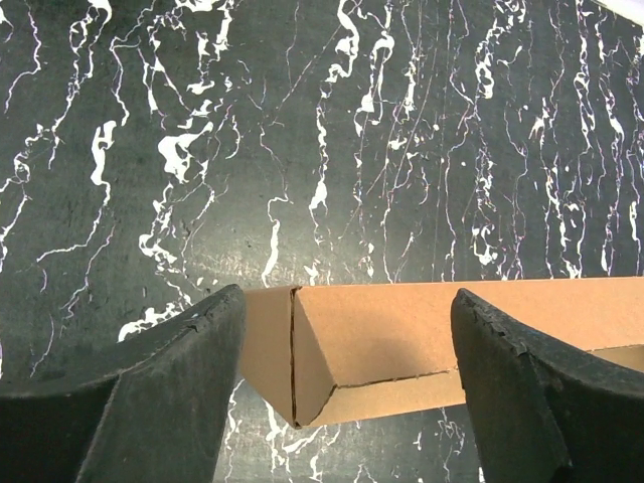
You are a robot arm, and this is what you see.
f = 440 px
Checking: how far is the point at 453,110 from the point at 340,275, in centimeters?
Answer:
Approximately 22.5 centimeters
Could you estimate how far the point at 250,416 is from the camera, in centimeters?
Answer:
Approximately 35.2 centimeters
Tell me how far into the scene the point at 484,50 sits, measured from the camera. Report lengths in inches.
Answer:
Approximately 19.4 inches
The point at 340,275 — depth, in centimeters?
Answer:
Approximately 39.4 centimeters
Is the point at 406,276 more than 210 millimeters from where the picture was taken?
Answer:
Yes
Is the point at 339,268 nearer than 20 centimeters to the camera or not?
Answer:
No
